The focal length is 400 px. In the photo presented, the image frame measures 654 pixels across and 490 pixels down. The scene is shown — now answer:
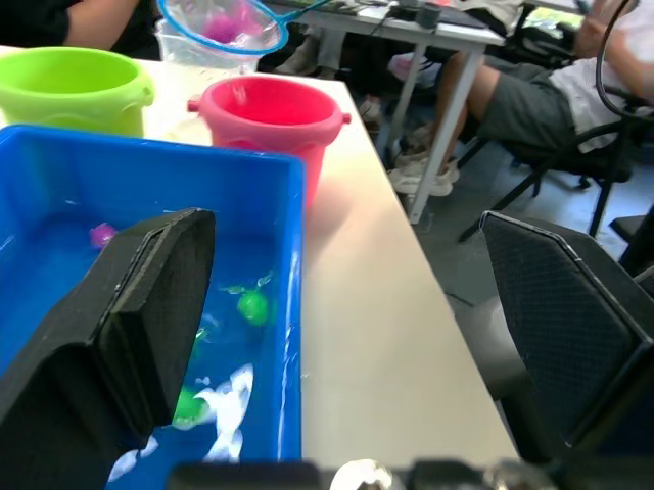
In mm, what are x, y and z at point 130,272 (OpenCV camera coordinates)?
(-31, 5, 63)

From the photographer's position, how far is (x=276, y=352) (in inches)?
6.54

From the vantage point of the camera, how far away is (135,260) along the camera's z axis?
65 mm

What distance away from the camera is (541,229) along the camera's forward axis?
0.077 m

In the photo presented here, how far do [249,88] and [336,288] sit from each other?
193 mm

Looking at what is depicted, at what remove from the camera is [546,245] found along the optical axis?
0.074 meters

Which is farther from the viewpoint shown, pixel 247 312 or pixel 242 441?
pixel 247 312

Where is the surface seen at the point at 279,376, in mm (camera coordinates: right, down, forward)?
(-18, 53, 157)

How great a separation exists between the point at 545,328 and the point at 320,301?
0.701 feet

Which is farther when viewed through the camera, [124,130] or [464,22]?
[464,22]

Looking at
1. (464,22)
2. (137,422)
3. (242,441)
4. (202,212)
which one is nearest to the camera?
(137,422)

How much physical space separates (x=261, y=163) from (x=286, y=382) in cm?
16.1

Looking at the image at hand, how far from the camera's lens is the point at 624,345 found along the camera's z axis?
0.187 feet

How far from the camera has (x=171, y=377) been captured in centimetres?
6.9

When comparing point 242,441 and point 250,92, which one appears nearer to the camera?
point 242,441

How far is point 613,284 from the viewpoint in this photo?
63 millimetres

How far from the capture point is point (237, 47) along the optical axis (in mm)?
359

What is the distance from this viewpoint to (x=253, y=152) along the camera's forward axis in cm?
27.4

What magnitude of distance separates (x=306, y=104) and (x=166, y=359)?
327mm

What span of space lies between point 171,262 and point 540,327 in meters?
0.069

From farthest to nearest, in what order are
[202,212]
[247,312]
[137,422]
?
[247,312] > [202,212] > [137,422]

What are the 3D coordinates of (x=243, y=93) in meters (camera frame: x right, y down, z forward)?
(-0.071, -0.129, 0.349)

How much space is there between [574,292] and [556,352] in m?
0.012
